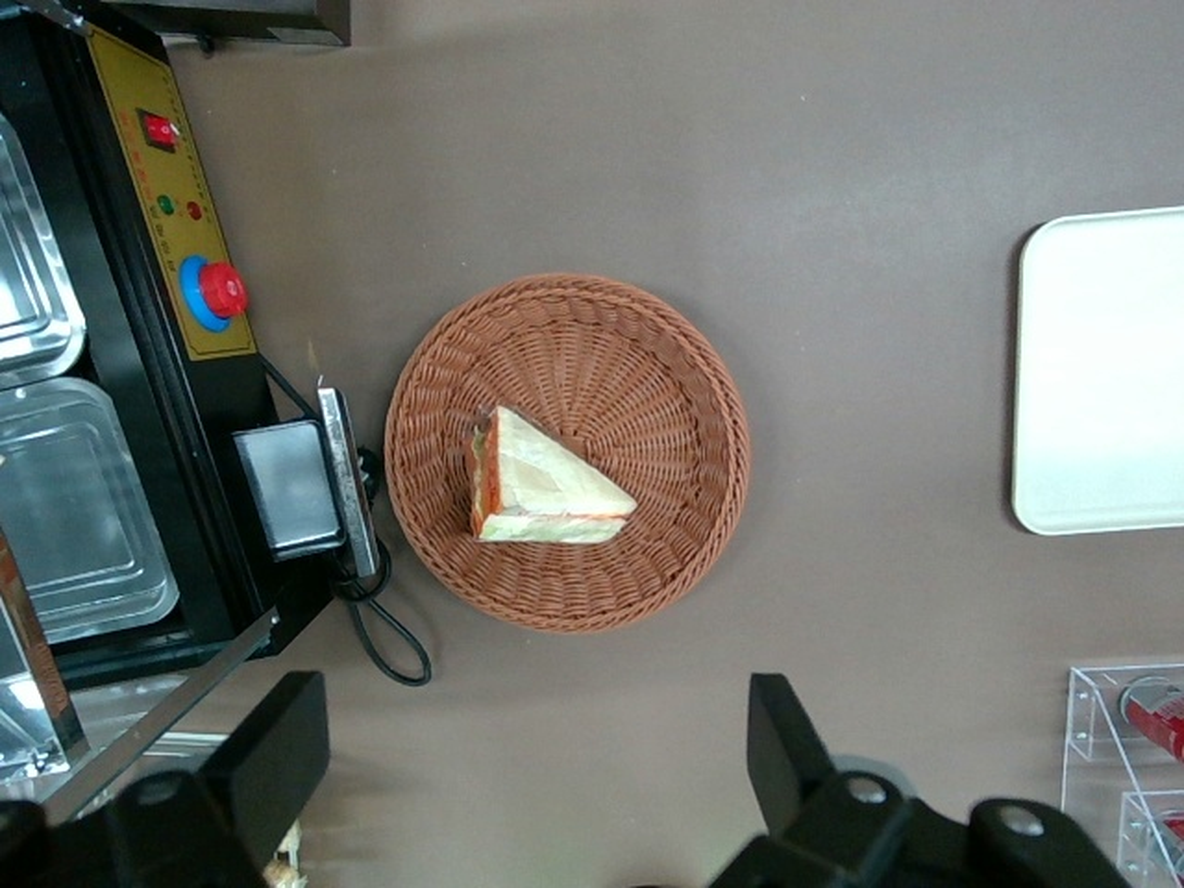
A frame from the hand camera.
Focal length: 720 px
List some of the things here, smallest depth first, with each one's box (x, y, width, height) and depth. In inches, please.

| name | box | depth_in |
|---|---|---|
| black machine | [0, 0, 331, 688] | 18.3 |
| clear plastic container | [0, 115, 85, 273] | 19.8 |
| sandwich | [472, 407, 164, 137] | 20.7 |
| clear plastic container | [0, 377, 178, 265] | 21.5 |
| wicker basket | [385, 276, 366, 357] | 23.4 |
| white tray | [1012, 207, 172, 328] | 23.7 |
| clear acrylic box | [1062, 664, 122, 224] | 26.4 |

